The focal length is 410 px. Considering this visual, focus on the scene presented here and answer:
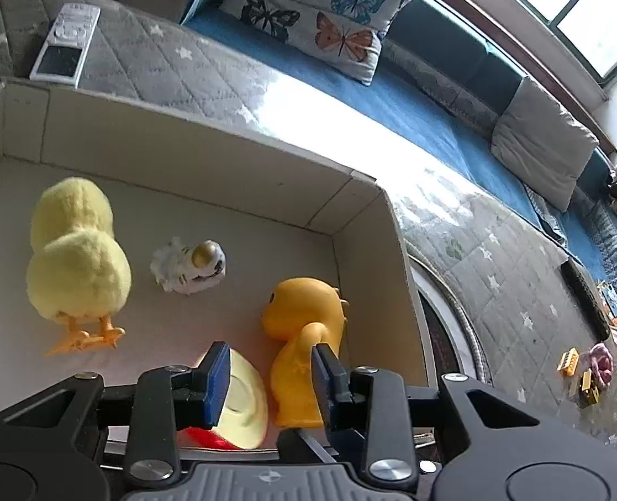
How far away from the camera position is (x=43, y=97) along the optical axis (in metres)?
0.190

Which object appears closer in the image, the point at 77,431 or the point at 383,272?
the point at 77,431

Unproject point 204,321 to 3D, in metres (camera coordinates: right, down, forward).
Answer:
(-0.063, 0.043, 0.243)

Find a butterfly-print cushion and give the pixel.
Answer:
[312, 14]

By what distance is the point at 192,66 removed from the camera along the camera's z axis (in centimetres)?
39.2

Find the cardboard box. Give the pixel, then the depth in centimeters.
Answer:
(180, 125), 23.2 centimeters

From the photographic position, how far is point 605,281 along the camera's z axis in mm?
1681

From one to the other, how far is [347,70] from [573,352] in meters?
1.187

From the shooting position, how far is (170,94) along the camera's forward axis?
1.149 feet

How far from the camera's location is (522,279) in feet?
1.658

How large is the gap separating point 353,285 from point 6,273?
0.236 m

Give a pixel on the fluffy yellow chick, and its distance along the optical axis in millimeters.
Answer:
(78, 262), 158 millimeters

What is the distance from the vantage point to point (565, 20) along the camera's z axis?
6.630 ft

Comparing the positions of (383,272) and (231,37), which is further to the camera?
(231,37)

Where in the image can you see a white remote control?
(64, 41)

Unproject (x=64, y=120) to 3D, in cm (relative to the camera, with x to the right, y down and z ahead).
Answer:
(-14.6, -8.0, 20.9)

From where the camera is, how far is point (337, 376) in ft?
0.388

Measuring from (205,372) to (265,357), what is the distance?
143 millimetres

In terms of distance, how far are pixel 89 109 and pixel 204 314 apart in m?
0.144

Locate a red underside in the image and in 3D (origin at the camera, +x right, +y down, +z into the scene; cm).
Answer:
(241, 404), at (-3.3, 7.7, 19.5)

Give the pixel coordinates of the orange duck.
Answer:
(307, 334)

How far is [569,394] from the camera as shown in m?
0.430

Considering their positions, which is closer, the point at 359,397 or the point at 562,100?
the point at 359,397
